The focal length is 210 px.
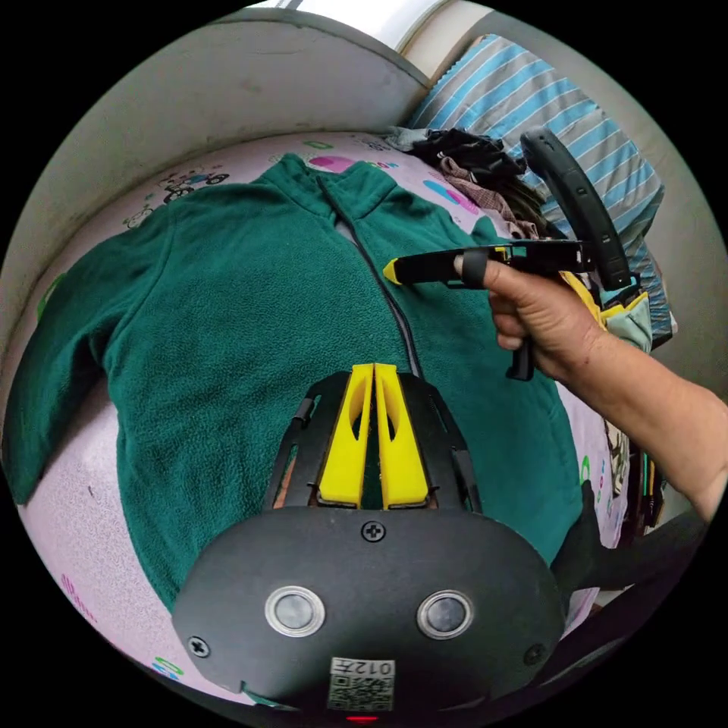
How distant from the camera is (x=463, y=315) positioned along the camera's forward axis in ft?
0.828

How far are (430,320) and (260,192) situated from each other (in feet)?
0.885

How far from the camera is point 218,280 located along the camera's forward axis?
156mm

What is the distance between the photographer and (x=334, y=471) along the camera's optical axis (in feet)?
0.227

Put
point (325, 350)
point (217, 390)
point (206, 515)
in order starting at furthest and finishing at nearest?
1. point (325, 350)
2. point (217, 390)
3. point (206, 515)

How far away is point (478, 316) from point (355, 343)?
0.185 metres

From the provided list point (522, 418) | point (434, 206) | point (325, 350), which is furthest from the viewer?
point (434, 206)

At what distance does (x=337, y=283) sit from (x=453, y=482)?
0.622 feet

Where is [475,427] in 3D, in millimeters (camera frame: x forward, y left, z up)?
(200, -111, -57)

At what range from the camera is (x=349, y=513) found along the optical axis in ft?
0.168

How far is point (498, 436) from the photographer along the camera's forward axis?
206 mm

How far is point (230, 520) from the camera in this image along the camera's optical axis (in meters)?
0.098

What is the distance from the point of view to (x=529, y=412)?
0.776ft

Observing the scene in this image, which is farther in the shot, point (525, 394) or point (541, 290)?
point (525, 394)

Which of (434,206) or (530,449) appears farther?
(434,206)

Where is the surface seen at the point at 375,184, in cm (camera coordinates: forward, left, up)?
(27.1, -1.3, 30.5)

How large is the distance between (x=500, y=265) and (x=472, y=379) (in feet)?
0.433

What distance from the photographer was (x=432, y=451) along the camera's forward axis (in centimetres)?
7.5

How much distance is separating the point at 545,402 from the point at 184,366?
1.396ft

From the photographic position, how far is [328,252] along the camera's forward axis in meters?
0.203

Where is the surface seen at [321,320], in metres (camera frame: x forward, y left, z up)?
(0.181, 0.040, 0.045)

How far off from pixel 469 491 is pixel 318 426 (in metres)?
0.063

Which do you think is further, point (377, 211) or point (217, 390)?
point (377, 211)
